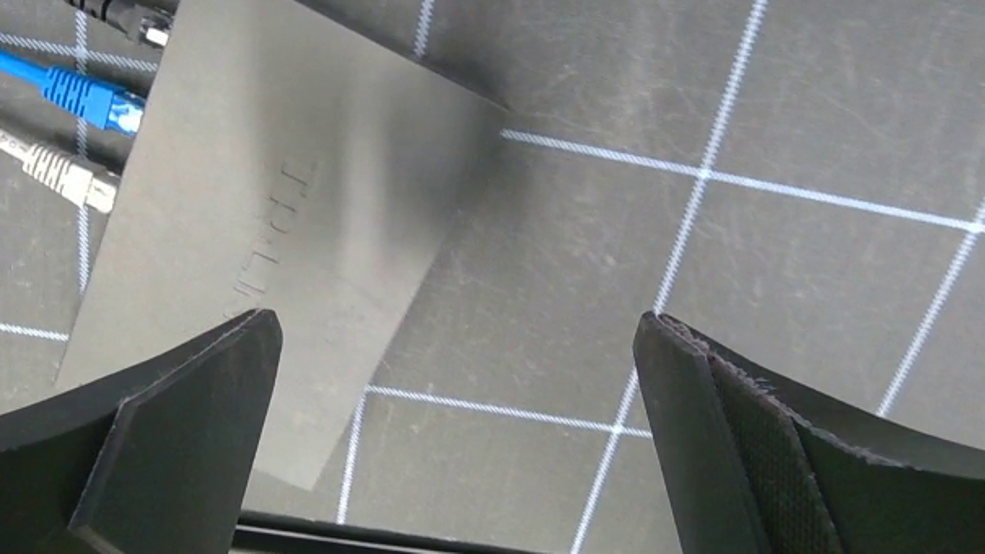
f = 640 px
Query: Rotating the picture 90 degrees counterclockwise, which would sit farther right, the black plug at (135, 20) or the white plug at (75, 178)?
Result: the white plug
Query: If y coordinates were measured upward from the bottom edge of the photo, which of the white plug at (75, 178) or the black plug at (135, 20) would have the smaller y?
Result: the white plug
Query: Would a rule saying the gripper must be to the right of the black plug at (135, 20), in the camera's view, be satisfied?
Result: yes
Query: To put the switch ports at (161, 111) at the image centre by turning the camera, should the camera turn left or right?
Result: left
